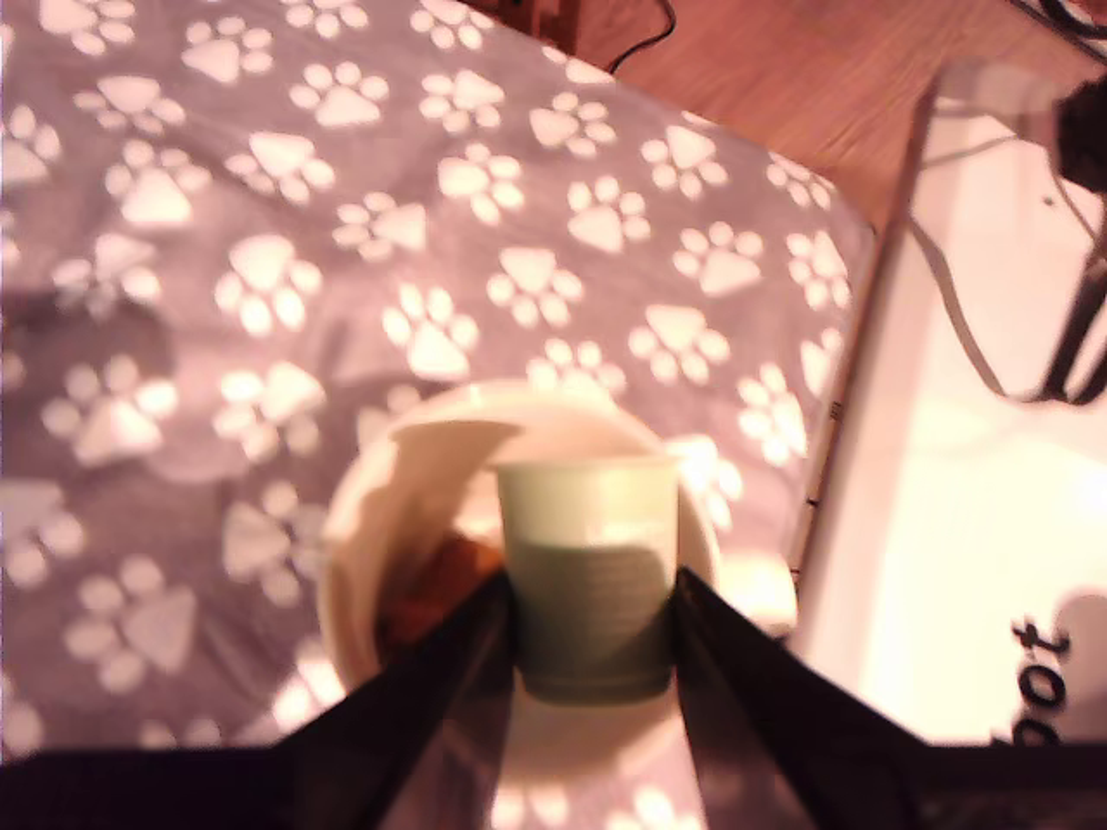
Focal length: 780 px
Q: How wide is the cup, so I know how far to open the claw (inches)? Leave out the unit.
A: 0.9
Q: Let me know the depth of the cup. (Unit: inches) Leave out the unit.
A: 4.3
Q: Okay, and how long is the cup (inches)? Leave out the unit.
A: 1.4
